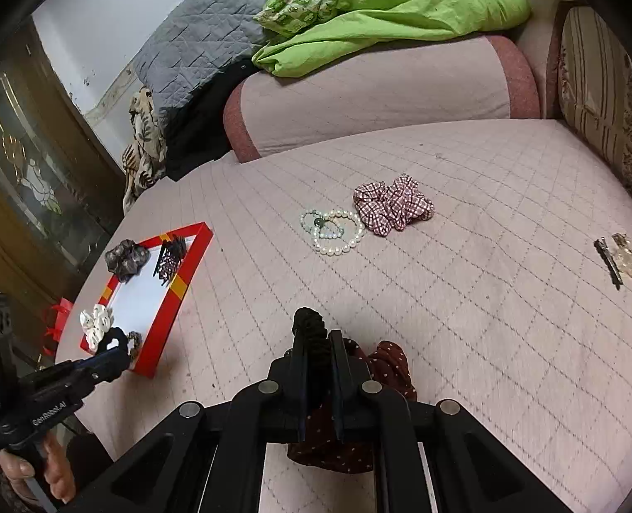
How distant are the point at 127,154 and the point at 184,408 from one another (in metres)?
1.050

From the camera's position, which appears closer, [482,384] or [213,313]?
[482,384]

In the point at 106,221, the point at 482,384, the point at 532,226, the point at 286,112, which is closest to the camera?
the point at 482,384

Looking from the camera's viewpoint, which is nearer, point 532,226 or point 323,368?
point 323,368

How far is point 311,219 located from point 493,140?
1.150 ft

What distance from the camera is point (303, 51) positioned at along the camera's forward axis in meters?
0.413

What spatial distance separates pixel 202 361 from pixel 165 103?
825 millimetres

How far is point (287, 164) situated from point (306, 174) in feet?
0.290

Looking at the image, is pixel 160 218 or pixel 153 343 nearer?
pixel 153 343

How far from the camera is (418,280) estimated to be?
0.753ft

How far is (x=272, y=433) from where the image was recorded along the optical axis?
2.35 inches

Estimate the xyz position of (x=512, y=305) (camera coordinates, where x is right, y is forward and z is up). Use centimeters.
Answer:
(17.2, 17.1, -4.0)

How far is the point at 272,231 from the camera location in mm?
361

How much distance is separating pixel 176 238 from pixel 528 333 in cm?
48.3

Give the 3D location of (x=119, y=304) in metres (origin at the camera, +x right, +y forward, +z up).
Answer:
(-0.388, 0.387, -0.088)

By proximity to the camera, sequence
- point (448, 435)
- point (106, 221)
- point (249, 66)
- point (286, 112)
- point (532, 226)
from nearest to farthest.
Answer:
1. point (448, 435)
2. point (532, 226)
3. point (286, 112)
4. point (249, 66)
5. point (106, 221)

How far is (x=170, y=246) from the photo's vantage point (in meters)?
0.374

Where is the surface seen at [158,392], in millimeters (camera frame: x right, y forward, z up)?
(-193, 234, -164)

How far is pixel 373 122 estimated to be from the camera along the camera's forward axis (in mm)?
497

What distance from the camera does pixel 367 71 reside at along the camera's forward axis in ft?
1.404

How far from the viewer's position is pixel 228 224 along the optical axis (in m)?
0.419

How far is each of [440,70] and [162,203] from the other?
2.593 ft

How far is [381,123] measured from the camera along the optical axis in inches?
19.44
